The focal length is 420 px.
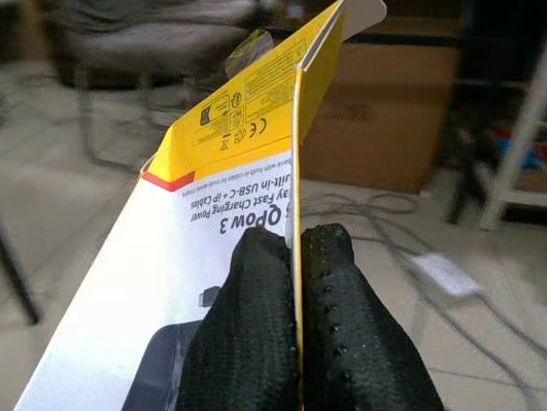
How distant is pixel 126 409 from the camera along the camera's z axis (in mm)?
112

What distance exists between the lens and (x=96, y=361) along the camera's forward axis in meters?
0.12

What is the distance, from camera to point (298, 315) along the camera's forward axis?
0.220ft

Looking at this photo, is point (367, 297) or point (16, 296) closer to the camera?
point (367, 297)

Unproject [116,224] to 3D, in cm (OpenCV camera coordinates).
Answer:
(-5.7, 0.7, 15.0)

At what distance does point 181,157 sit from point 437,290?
905mm

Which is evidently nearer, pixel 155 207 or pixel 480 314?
pixel 155 207

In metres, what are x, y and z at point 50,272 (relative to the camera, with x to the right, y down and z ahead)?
(-0.524, 0.158, 0.965)

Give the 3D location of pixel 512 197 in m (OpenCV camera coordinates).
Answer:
(0.624, -0.021, 1.113)

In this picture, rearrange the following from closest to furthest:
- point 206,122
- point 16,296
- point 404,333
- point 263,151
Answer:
1. point 404,333
2. point 263,151
3. point 206,122
4. point 16,296

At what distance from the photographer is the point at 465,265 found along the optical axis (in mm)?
1037

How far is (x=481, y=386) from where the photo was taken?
763mm

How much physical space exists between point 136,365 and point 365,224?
1.09 metres

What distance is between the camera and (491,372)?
78.9cm

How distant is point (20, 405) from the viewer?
10.1 centimetres

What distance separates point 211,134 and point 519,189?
1.17 meters

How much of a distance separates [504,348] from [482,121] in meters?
0.54

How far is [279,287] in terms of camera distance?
0.224 feet

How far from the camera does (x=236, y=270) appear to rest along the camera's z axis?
74mm

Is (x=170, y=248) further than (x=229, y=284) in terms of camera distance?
Yes

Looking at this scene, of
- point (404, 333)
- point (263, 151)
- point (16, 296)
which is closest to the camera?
point (404, 333)

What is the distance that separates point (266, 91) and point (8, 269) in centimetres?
81.6

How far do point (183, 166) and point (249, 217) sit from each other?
5.3 centimetres
